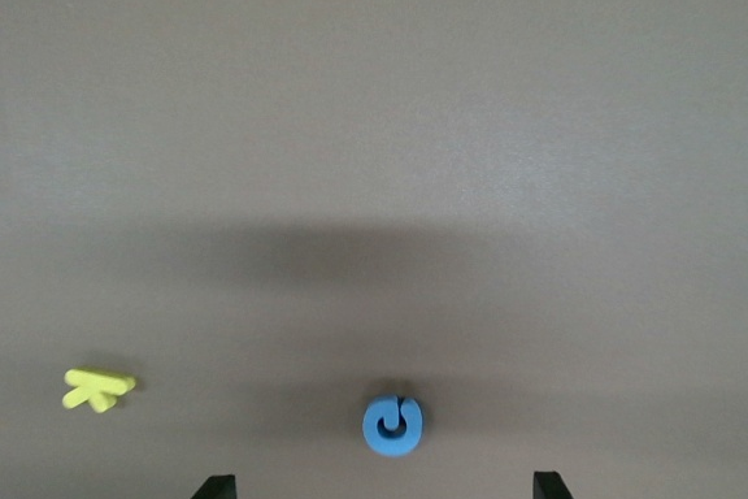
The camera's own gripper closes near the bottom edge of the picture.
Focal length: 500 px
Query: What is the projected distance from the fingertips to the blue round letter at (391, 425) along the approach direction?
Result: 10.0 cm
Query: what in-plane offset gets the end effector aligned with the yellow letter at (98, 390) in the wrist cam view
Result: 15.9 cm to the left and 0.0 cm up
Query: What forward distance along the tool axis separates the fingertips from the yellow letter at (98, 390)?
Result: 10.5 cm
